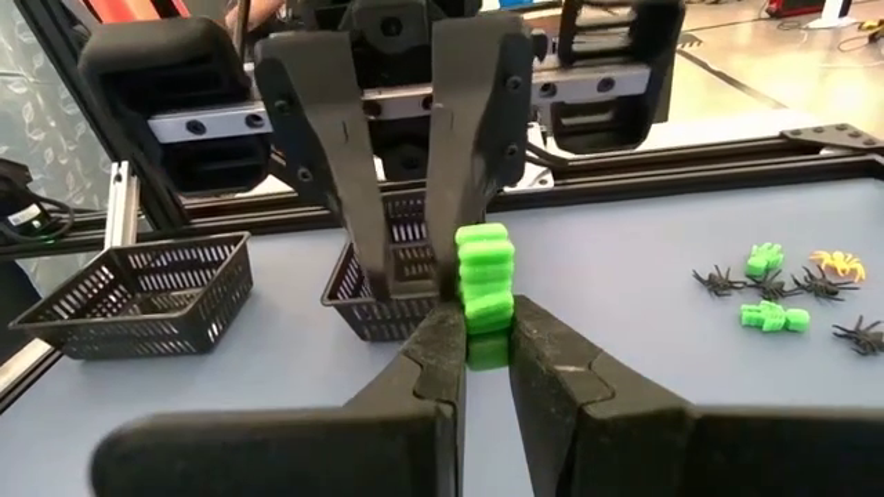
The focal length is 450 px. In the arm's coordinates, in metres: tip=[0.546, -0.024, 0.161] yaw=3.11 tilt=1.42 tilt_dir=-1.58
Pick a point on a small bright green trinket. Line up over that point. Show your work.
Small bright green trinket: at (485, 282)
Where the gripper would land: (484, 324)
Offset right in the image ≈ 0.001 m
Offset up in the image ≈ -0.003 m
Image right, in the arm's axes = (cos(yaw), sin(yaw)) = (cos(3.11), sin(3.11)) = (-1.000, 0.032)
Image up, in the arm's axes = (-sin(yaw), cos(yaw)) = (-0.032, -1.000)
Move = offset right × image right + offset up × image up = 0.001 × (-1.000, 0.032) + (-0.003) × (-0.032, -1.000) = (-0.001, 0.003) m
New position = tip + move = (0.546, -0.024) + (-0.001, 0.003) = (0.545, -0.021) m
Length of the move = √((-0.001)² + 0.003²) = 0.003 m
Lined up to begin with (within 0.02 m)? 0.003 < 0.02, so yes
